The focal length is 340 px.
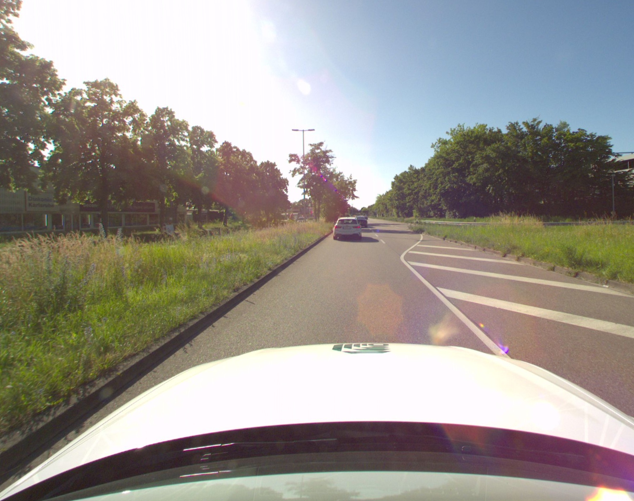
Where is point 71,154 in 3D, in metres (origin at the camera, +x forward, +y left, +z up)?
(31.09, 20.55, 8.20)

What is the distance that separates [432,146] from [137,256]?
218 feet

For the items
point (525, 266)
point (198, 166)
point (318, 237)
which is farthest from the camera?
point (198, 166)

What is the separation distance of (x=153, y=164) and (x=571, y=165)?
148 ft

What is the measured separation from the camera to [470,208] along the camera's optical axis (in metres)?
47.0

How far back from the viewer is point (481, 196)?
138ft

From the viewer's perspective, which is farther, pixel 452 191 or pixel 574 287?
pixel 452 191

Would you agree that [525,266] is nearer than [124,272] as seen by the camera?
No

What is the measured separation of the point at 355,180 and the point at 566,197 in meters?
40.0

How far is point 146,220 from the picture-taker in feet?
184

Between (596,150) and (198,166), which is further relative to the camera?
(198,166)

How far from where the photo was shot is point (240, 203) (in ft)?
235

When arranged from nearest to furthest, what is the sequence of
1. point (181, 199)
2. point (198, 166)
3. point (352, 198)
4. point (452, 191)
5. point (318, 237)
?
point (318, 237), point (452, 191), point (181, 199), point (198, 166), point (352, 198)

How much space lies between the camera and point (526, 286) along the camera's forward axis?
688cm

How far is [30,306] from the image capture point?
462cm

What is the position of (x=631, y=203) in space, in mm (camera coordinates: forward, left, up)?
(30895, -31642, 4469)

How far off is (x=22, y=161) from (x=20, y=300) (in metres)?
24.7

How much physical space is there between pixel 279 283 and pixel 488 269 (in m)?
5.70

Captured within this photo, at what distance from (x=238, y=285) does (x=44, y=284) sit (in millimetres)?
2942

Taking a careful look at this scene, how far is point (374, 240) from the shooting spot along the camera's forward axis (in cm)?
2039

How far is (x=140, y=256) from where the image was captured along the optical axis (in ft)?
22.3

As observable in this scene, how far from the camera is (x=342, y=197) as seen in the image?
58476 mm

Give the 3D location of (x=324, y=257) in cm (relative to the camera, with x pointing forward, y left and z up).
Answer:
(1280, -34, -22)
